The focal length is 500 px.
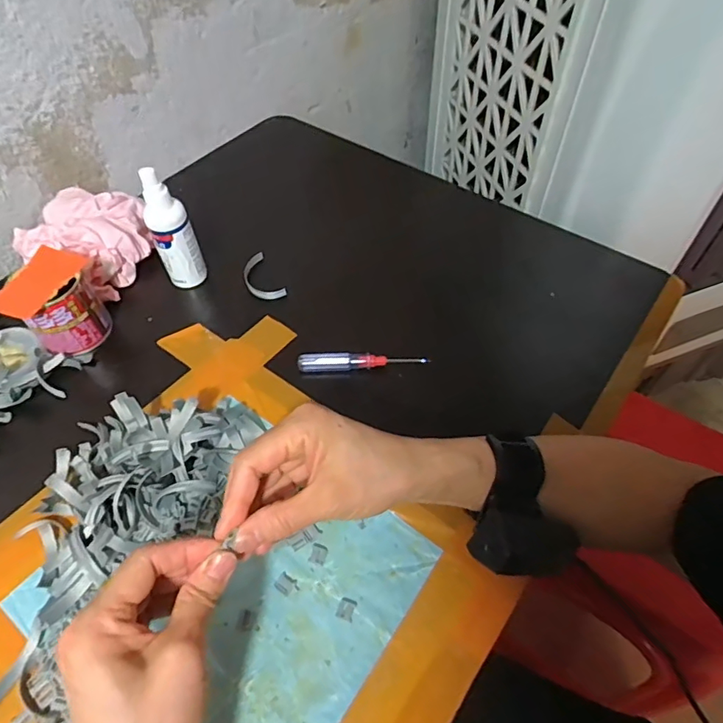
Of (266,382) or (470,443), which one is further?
(266,382)

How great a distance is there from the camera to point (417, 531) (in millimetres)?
385

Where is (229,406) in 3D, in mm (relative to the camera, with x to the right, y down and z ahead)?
(-118, 40, 450)

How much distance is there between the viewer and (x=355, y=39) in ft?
2.69

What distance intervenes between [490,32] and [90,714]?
2.806 feet

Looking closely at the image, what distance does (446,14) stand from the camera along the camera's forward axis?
0.81 m

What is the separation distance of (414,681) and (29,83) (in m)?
0.62

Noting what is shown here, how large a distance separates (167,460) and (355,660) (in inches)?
7.72

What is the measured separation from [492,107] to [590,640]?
861 millimetres

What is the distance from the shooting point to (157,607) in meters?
0.29

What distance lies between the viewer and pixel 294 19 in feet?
2.31

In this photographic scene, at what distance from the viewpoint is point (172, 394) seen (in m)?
0.47

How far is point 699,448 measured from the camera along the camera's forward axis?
71.6 cm

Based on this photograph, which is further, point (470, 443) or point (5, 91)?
point (5, 91)

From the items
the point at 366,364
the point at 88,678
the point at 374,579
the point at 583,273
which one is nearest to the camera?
the point at 88,678

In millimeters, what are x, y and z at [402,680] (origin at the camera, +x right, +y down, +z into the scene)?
(26, 206, 326)

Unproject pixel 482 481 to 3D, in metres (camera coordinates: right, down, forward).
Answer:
(0.079, 0.078, 0.327)

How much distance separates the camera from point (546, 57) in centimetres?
63.0

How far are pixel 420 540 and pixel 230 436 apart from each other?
0.571 feet

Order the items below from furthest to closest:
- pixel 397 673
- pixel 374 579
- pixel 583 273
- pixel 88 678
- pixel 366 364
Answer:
pixel 583 273, pixel 366 364, pixel 374 579, pixel 397 673, pixel 88 678

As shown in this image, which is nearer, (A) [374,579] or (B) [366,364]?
(A) [374,579]

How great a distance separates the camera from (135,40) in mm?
553

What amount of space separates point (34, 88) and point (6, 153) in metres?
0.07
